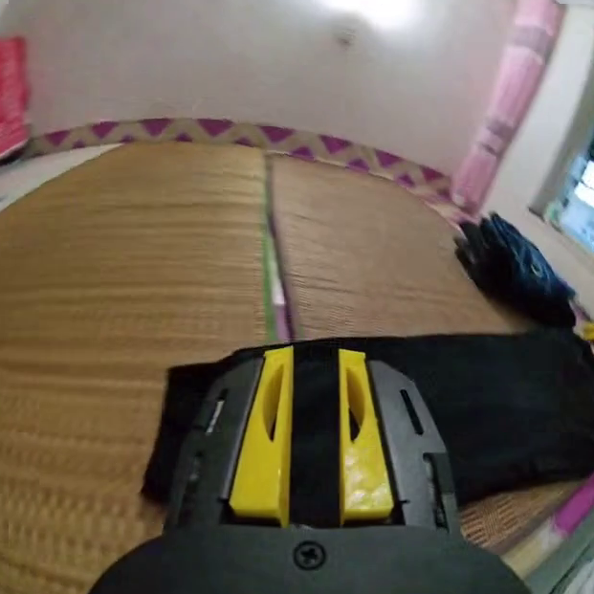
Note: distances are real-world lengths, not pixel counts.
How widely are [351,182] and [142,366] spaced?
53.37 inches

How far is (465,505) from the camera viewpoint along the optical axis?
0.633 ft

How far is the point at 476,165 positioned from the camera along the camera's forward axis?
1.60 metres

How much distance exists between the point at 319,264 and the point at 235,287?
0.637 ft

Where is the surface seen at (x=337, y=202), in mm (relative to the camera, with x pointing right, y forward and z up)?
(140, 960, 348)

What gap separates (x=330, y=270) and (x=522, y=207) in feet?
5.76

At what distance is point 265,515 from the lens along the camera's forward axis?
5.2cm

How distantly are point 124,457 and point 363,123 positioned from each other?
213.2cm

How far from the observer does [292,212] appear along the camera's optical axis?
29.81 inches

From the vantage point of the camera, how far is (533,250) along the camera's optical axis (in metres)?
0.63

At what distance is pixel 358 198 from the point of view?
1101 millimetres

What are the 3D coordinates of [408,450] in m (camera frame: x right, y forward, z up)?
(0.033, 0.066, -0.044)

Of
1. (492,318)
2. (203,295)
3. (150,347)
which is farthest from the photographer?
(492,318)

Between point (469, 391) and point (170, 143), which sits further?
point (170, 143)

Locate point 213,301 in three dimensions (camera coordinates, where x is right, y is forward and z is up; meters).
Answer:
(-0.119, 0.380, -0.005)

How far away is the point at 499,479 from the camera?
21.5 cm

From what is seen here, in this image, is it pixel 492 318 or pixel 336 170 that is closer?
pixel 492 318

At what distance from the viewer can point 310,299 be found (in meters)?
0.44

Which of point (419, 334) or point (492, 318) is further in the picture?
point (492, 318)

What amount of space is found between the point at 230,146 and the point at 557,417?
190.4 cm

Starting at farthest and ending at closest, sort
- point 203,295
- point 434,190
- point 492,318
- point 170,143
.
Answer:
point 434,190
point 170,143
point 492,318
point 203,295

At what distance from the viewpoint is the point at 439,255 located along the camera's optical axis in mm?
778

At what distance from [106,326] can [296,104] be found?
186.2 centimetres
